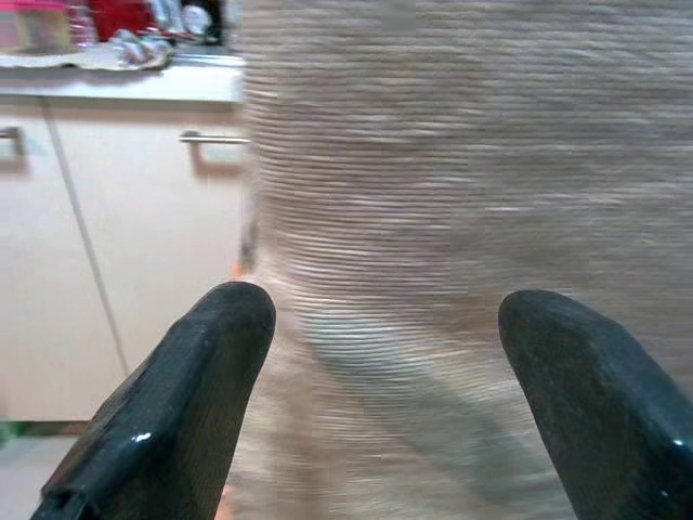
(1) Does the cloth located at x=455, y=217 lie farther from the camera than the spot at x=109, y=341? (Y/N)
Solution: N.
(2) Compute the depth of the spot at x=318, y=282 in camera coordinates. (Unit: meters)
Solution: The spot at x=318, y=282 sits about 0.117 meters away.
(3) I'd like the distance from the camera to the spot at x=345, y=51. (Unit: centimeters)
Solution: I'd say 8.4 centimeters.
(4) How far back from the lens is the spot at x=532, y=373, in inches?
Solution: 3.4 inches from the camera.
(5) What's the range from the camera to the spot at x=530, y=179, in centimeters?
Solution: About 9.7 centimeters from the camera.
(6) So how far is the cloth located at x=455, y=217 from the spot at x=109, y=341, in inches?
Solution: Around 34.8 inches.
